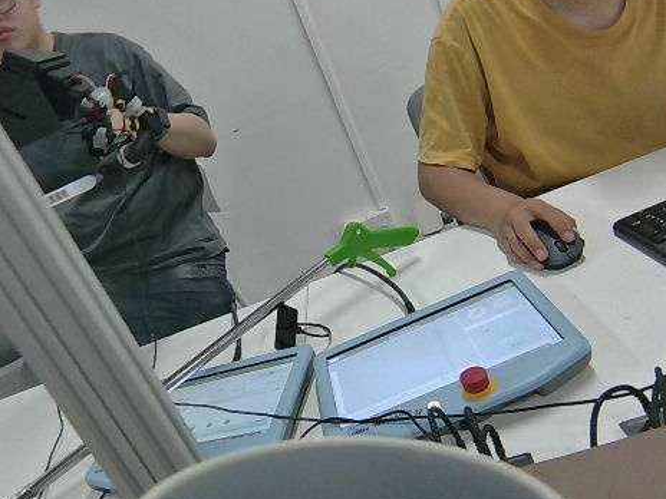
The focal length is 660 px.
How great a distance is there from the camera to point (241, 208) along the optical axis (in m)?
2.418

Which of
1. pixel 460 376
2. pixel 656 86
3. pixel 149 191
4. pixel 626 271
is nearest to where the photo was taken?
pixel 460 376

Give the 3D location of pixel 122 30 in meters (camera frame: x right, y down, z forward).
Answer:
(-0.686, -0.715, 2.155)

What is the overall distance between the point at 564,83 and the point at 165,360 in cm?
82.2

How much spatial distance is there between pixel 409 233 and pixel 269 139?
1344 millimetres

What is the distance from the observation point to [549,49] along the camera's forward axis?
3.688 feet

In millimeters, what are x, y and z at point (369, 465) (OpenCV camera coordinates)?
(9, 51, 155)

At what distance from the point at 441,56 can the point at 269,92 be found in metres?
1.175

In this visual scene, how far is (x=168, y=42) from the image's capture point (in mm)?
2179

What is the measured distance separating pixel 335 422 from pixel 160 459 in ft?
1.036

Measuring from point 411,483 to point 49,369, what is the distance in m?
0.343

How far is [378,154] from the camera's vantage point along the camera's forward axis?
2378 mm

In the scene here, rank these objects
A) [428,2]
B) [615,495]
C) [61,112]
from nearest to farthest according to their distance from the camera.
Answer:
1. [615,495]
2. [61,112]
3. [428,2]

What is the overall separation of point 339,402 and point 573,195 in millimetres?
557

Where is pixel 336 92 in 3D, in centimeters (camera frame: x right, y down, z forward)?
(1.0, -53.1, 227.4)

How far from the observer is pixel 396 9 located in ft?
7.201

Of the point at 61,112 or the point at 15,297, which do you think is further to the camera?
the point at 61,112

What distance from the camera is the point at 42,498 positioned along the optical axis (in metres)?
0.904

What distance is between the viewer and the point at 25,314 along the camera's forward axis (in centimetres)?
40.9

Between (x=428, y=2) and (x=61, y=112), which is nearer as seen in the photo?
(x=61, y=112)

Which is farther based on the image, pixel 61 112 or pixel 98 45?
pixel 98 45

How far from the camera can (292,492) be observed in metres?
0.156

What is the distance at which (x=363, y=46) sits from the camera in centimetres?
223.1
